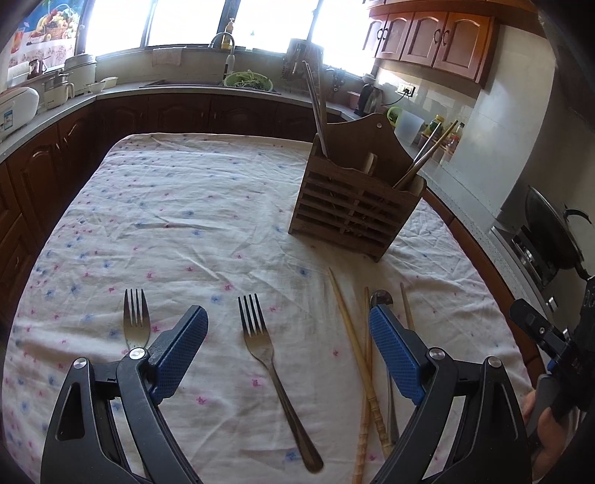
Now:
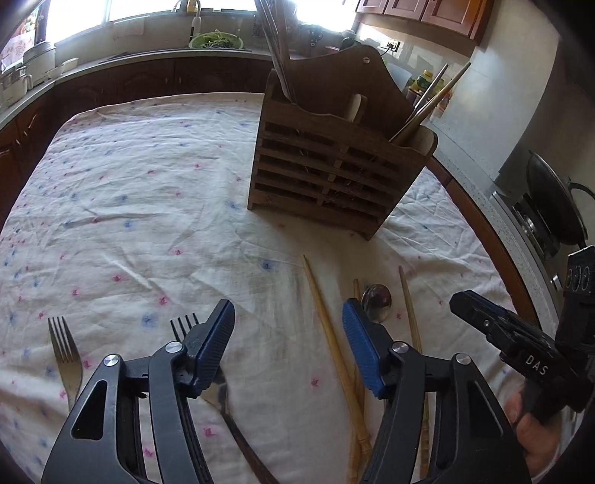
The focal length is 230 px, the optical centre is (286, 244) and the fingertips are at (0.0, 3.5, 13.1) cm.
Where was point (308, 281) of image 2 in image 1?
[332, 284]
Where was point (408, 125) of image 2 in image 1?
[407, 175]
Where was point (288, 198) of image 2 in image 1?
[319, 227]
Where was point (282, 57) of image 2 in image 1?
[322, 122]
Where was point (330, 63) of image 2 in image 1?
[354, 128]
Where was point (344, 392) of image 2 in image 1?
[357, 362]
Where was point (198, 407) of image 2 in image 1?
[249, 363]
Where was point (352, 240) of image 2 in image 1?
[364, 261]
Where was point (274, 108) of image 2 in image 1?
[315, 162]
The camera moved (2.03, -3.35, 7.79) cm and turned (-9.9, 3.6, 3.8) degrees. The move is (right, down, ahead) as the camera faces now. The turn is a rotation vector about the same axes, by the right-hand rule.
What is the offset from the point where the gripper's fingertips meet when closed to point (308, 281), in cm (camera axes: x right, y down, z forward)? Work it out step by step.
Same point in image 1: (332, 284)
Lens distortion: small
Without the rotation = (332, 284) rotated by (9.9, -3.6, -3.8) degrees = (318, 241)
Disparity in y = 241 − 281 = -40 px
Pixels from centre = 241 − 244 = -3 px
Depth = (focal length × move down − pixels from centre × move ahead) ÷ disparity = (230 × (-3.35) − (-3) × 7.79) ÷ (-40) = (-770.5 − (-23.37)) ÷ (-40) = -747.13 ÷ (-40) = 18.7 cm
Right of the camera = (x − centre x) × depth ÷ focal length = (308 − 286) × 18.7 ÷ 230 = 1.8 cm
Down from the camera = (y − centre y) × depth ÷ focal length = (281 − 244) × 18.7 ÷ 230 = 3.0 cm
From the fingertips = (right, down, depth) − fingertips = (1.8, 3.0, 18.7) − (0.0, 3.5, 13.1) = (1.8, -0.5, 5.6) cm
Is that point where the fingertips would close? no
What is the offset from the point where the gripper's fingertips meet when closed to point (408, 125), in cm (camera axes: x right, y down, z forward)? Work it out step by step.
Same point in image 1: (407, 175)
Lens distortion: too large to triangulate
Depth by eye ≈ 17.8 cm
Right of the camera ≈ 11.9 cm
Down from the camera ≈ -11.5 cm
From the fingertips = (right, down, depth) − fingertips = (11.9, -11.5, 17.8) − (0.0, 3.5, 13.1) = (11.9, -15.0, 4.7) cm
Is that point where the fingertips would close? no
